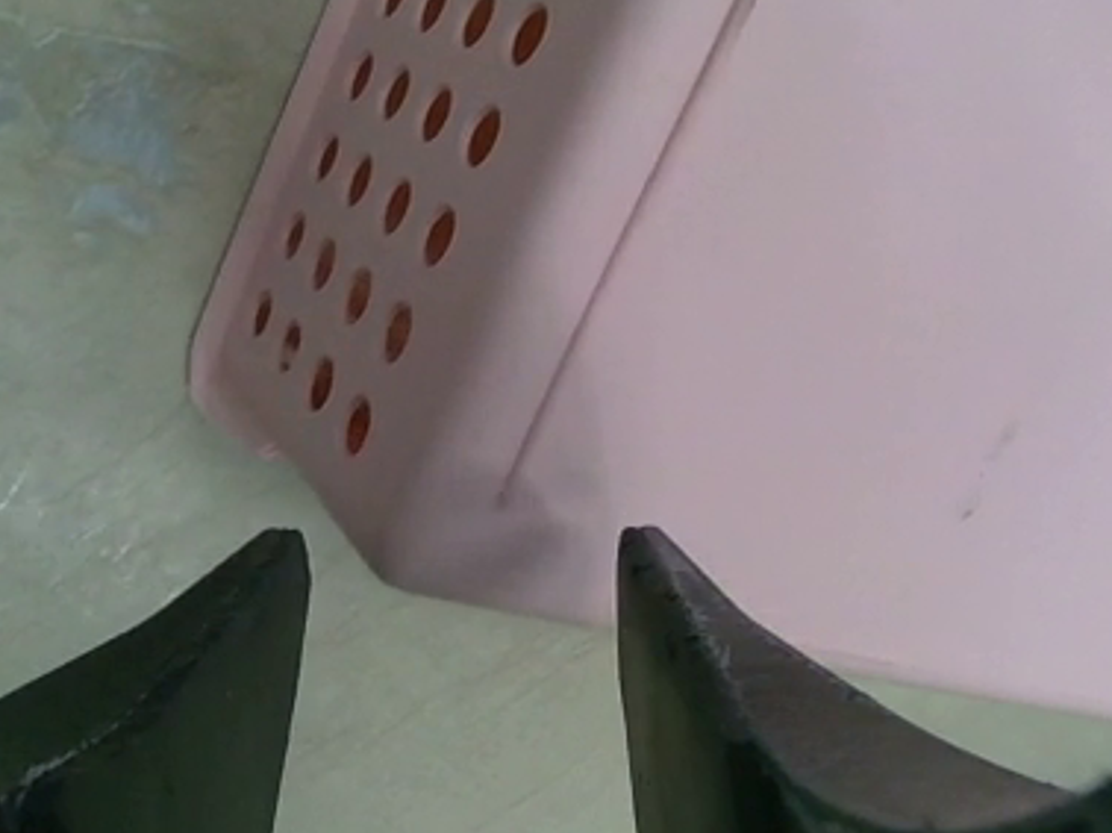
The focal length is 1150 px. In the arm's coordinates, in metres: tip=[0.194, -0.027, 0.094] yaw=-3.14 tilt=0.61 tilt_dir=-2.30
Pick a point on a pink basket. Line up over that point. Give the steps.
Pink basket: pixel (866, 128)
Spot straight below the gripper: (452, 543)
Error right in the picture ≈ 0.060 m
Error up in the picture ≈ 0.050 m
Picture right, in the arm's axes = (cos(yaw), sin(yaw)) = (cos(-3.14), sin(-3.14)) = (-1.000, -0.002)
Picture up, in the arm's axes = (-sin(yaw), cos(yaw)) = (0.002, -1.000)
Move = error right × picture right + error up × picture up = 0.060 × (-1.000, -0.002) + 0.050 × (0.002, -1.000) = (-0.060, -0.050) m
Goal = tip + move = (0.194, -0.027) + (-0.060, -0.050) = (0.134, -0.077) m
Distance to move = √((-0.060)² + (-0.050)²) = 0.078 m
Lined up already (within 0.02 m)? 0.078 ≥ 0.02, so no
